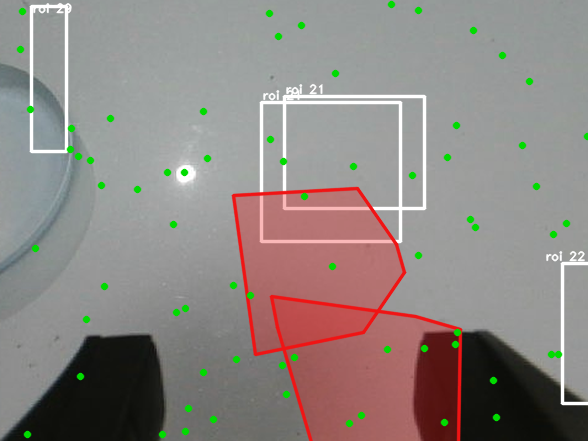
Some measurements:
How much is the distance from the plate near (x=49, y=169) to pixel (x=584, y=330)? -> They're about 35.8 centimeters apart.
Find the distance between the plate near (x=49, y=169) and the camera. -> The plate near (x=49, y=169) sits about 42.4 centimeters away.
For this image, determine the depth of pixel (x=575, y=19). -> Its depth is about 45.2 centimeters.
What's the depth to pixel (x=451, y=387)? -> It's 9.6 centimeters away.
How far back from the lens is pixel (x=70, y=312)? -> Around 37.8 centimeters.
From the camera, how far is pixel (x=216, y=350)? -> It's 36.1 centimeters away.
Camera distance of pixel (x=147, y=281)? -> Estimated at 38.3 centimeters.
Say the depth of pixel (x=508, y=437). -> Depth: 8.5 centimeters.
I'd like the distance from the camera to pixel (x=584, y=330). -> About 35.4 centimeters from the camera.
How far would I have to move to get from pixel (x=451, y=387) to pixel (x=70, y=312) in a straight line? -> Roughly 32.8 centimeters.
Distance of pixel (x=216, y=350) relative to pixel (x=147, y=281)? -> The distance is about 6.5 centimeters.
